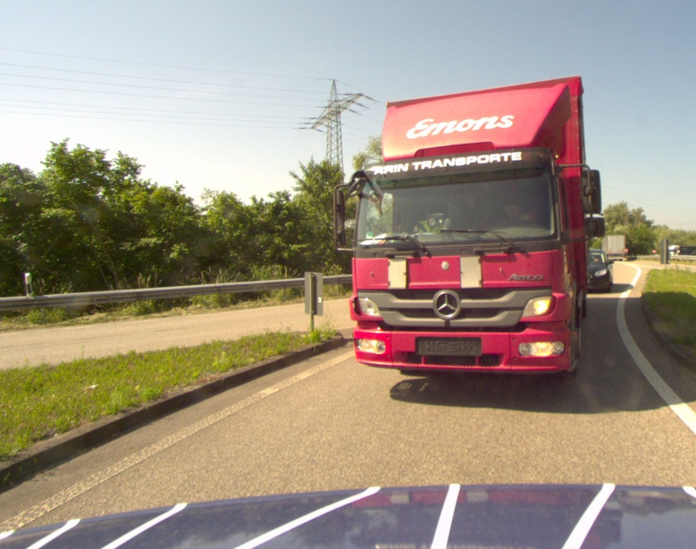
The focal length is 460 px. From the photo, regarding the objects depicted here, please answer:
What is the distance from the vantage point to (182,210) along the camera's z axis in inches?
842

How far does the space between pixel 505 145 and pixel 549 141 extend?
0.47 meters

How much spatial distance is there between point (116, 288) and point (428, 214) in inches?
710

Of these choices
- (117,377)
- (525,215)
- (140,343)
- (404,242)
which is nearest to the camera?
(525,215)

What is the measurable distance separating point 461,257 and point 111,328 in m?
11.4

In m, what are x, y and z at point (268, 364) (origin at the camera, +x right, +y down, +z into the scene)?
(-0.97, 1.24, 6.85)

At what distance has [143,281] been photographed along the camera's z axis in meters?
21.6

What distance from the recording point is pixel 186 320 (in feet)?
45.3

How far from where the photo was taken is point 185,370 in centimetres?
723

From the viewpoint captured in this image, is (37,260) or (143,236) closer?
(37,260)

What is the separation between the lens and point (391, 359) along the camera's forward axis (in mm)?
4457

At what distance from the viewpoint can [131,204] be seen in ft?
68.5

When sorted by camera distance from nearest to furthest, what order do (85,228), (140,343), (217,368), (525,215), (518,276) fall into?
(518,276), (525,215), (217,368), (140,343), (85,228)

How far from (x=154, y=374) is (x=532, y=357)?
519 centimetres

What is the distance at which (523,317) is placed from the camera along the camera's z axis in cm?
379

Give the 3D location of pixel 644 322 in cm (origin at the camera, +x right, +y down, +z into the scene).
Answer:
(625, 104, 846)

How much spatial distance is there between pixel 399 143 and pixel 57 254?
17842mm

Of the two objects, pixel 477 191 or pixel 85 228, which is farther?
pixel 85 228

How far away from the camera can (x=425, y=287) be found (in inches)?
165

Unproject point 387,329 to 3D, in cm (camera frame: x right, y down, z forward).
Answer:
(44, 53, 445)

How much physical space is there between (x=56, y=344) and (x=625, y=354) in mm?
11189

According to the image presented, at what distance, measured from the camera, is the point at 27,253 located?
19969 mm

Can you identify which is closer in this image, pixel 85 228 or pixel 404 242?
pixel 404 242
